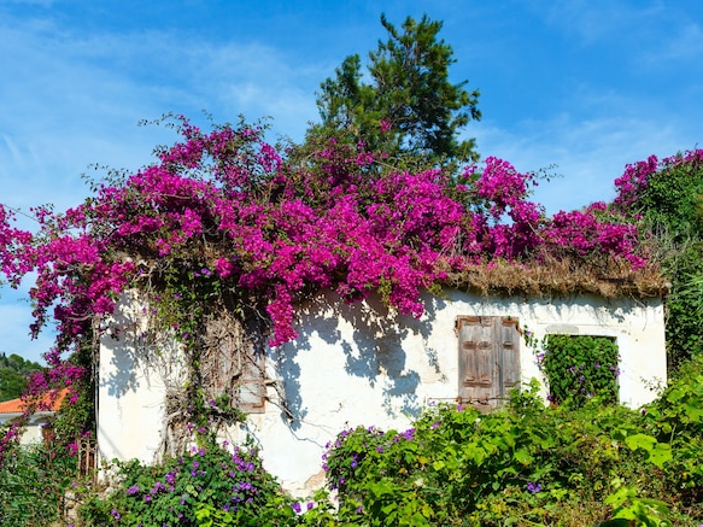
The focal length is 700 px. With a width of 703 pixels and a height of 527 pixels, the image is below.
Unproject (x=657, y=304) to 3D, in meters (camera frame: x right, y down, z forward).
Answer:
(4.16, 0.56, 9.56)

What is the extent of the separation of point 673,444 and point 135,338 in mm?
5740

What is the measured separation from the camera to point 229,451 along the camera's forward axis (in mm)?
8050

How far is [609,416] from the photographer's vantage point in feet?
20.1

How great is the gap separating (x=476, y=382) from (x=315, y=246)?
2732 millimetres

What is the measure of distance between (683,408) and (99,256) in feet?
20.0

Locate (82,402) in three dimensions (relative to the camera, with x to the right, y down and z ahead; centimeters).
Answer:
(-399, 205, 1035)

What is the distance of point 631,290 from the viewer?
9.43 metres

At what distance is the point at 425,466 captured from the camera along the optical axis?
20.7ft

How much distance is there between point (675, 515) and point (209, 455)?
463 centimetres

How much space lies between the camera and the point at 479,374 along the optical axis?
8.90 metres

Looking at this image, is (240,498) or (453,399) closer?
(240,498)

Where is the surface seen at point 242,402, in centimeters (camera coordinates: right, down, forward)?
(-129, 164, 829)

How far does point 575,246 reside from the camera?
961cm

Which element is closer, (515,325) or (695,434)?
(695,434)

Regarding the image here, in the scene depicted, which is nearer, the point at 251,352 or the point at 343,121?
the point at 251,352

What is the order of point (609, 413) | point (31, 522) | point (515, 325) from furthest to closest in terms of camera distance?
point (515, 325) > point (31, 522) > point (609, 413)

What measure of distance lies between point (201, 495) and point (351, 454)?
1.70 meters

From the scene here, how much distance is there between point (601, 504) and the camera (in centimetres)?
496

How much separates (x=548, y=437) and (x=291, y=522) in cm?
212

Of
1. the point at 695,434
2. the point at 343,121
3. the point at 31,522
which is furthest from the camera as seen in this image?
the point at 343,121

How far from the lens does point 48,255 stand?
7.73 m

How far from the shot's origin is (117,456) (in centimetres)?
791
